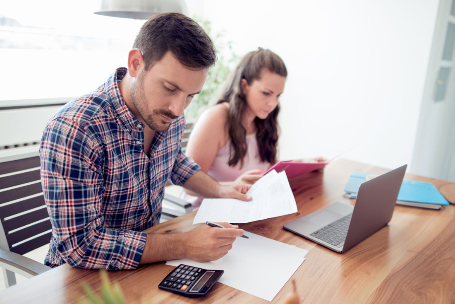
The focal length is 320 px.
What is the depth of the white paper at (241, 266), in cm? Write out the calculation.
Opposite edges: (167, 261), (272, 299)
Real span ≈ 28.8 cm
Span in the image = √((272 − 167)² + (299 − 261)²) = 112 px
Depth = focal length × real span / span in the image = 320 × 28.8 / 112 = 82.3 cm
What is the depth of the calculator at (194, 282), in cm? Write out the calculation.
Opposite edges: (158, 287), (223, 270)
Real span ≈ 15.3 cm
Span in the image = √((223 − 158)² + (287 − 270)²) = 67 px
Depth = focal length × real span / span in the image = 320 × 15.3 / 67 = 73.1 cm
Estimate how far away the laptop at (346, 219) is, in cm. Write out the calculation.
Opposite edges: (284, 228), (406, 164)
Real span ≈ 43.0 cm
Span in the image = √((406 − 284)² + (228 − 164)²) = 138 px
Depth = focal length × real span / span in the image = 320 × 43.0 / 138 = 99.7 cm
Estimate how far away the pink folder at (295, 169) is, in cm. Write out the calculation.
Opposite edges: (263, 175), (327, 163)
Real span ≈ 26.4 cm
Span in the image = √((327 − 263)² + (175 − 163)²) = 65 px
Depth = focal length × real span / span in the image = 320 × 26.4 / 65 = 130.0 cm
